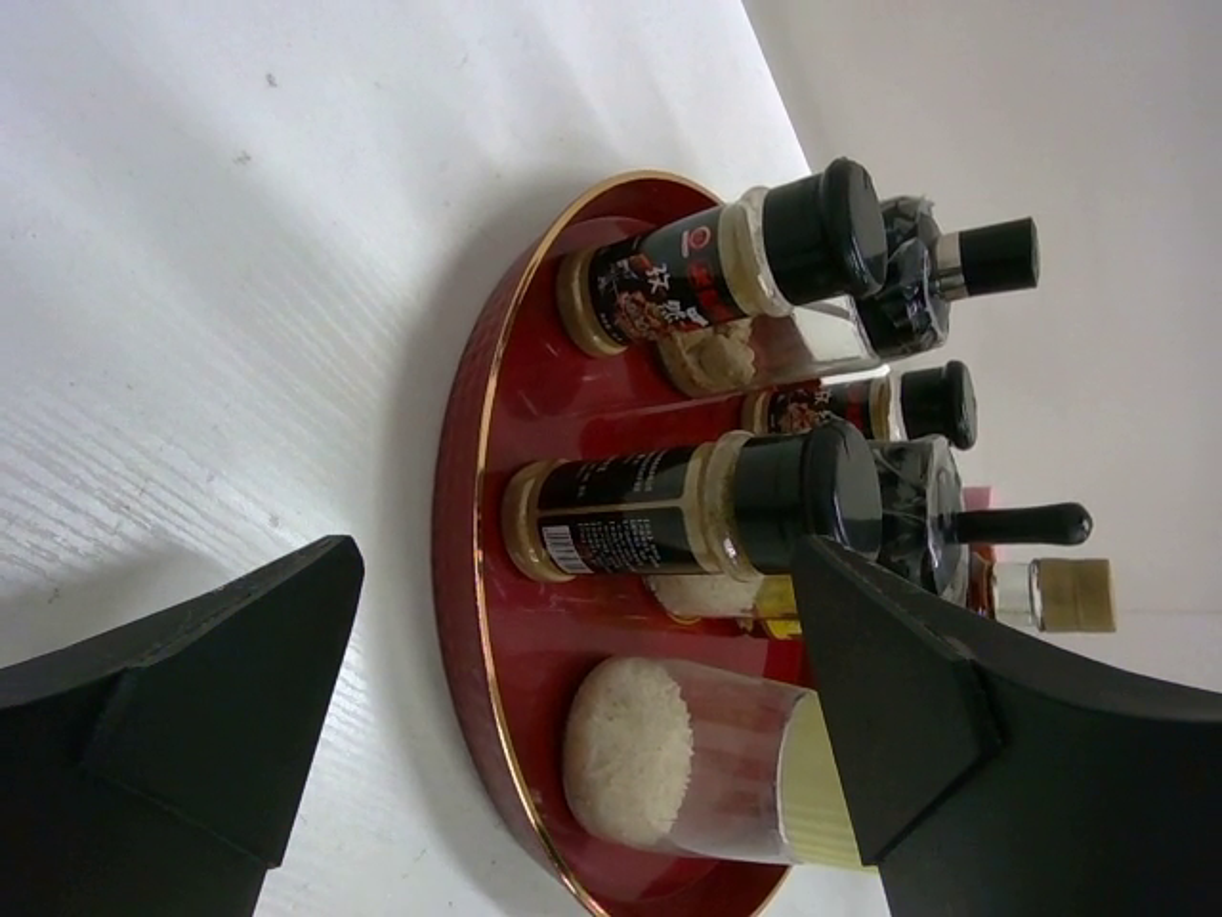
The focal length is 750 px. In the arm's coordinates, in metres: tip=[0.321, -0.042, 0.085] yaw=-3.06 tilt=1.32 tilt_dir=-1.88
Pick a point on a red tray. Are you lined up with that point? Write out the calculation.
Red tray: at (459, 516)
Going straight down, the gripper lands at: (345, 571)
Offset right in the picture ≈ 0.022 m
Offset up in the picture ≈ 0.015 m
Picture right, in the arm's axes = (cos(yaw), sin(yaw)) = (cos(-3.06), sin(-3.06)) = (-0.997, -0.082)
Picture up, in the arm's axes = (-sin(yaw), cos(yaw)) = (0.082, -0.997)
Move = offset right × picture right + offset up × picture up = 0.022 × (-0.997, -0.082) + 0.015 × (0.082, -0.997) = (-0.021, -0.017) m
Target = tip + move = (0.321, -0.042) + (-0.021, -0.017) = (0.300, -0.059) m
Distance to move = √((-0.021)² + (-0.017)²) = 0.027 m
Lined up (within 0.02 m)? 0.027 ≥ 0.02, so no
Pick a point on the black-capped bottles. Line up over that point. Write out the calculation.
Black-capped bottles: at (707, 499)
Going straight down, the gripper lands at: (345, 571)
Offset right in the picture ≈ 0.052 m
Offset up in the picture ≈ 0.018 m
Picture right, in the arm's axes = (cos(yaw), sin(yaw)) = (cos(-3.06), sin(-3.06)) = (-0.997, -0.082)
Picture up, in the arm's axes = (-sin(yaw), cos(yaw)) = (0.082, -0.997)
Move = offset right × picture right + offset up × picture up = 0.052 × (-0.997, -0.082) + 0.018 × (0.082, -0.997) = (-0.050, -0.022) m
Target = tip + move = (0.321, -0.042) + (-0.050, -0.022) = (0.271, -0.064) m
Distance to move = √((-0.050)² + (-0.022)²) = 0.055 m
Lined up before the move (within 0.02 m)? 0.055 ≥ 0.02, so no
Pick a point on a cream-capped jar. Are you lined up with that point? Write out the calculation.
Cream-capped jar: at (707, 767)
Going straight down, the gripper lands at: (345, 571)
Offset right in the picture ≈ 0.094 m
Offset up in the picture ≈ -0.055 m
Picture right, in the arm's axes = (cos(yaw), sin(yaw)) = (cos(-3.06), sin(-3.06)) = (-0.997, -0.082)
Picture up, in the arm's axes = (-sin(yaw), cos(yaw)) = (0.082, -0.997)
Move = offset right × picture right + offset up × picture up = 0.094 × (-0.997, -0.082) + (-0.055) × (0.082, -0.997) = (-0.098, 0.047) m
Target = tip + move = (0.321, -0.042) + (-0.098, 0.047) = (0.223, 0.005) m
Distance to move = √((-0.098)² + 0.047²) = 0.109 m
Lined up (within 0.02 m)? 0.109 ≥ 0.02, so no
